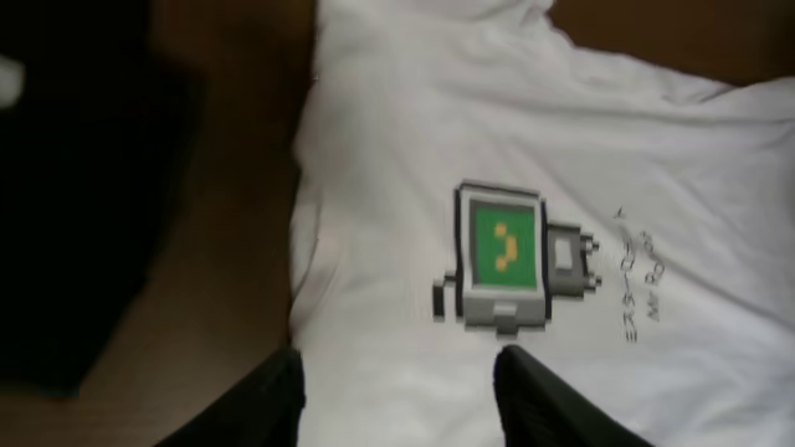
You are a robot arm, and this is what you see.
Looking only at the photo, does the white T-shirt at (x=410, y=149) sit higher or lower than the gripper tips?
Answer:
higher
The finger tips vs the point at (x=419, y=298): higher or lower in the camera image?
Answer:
lower
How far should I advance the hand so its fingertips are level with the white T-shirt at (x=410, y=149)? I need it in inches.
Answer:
9
